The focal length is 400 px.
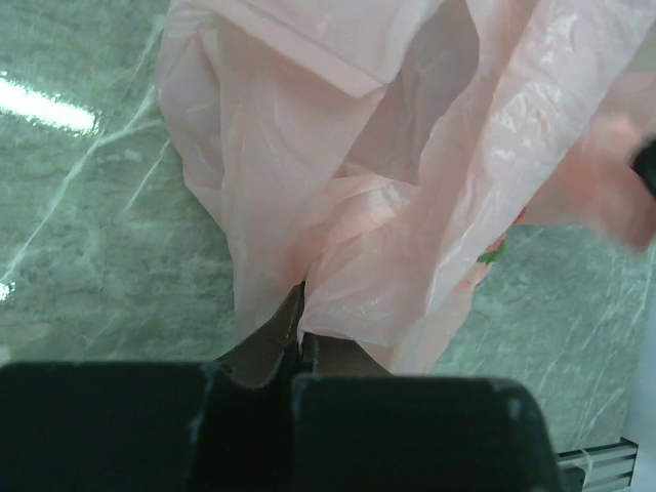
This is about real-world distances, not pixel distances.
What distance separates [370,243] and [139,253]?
6.47 inches

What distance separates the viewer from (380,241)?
10.8cm

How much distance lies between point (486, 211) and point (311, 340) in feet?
0.183

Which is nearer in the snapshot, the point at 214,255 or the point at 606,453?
the point at 214,255

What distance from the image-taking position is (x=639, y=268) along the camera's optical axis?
57.5 cm

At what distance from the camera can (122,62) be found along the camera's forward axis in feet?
0.683

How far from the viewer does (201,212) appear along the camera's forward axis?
0.784 feet

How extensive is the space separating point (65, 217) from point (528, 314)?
0.433 meters

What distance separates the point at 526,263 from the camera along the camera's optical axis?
16.63 inches

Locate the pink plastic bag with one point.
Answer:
[359,205]

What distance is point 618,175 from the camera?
14.3cm

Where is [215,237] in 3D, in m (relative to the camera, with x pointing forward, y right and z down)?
(0.245, -0.068, -0.007)

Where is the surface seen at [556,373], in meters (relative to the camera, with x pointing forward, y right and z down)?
(0.486, 0.281, 0.153)

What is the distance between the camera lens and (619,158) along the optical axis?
141mm

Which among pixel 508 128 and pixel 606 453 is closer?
pixel 508 128

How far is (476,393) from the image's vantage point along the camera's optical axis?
0.033 meters

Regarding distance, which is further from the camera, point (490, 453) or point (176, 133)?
point (176, 133)

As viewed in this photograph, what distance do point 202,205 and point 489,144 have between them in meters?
0.178
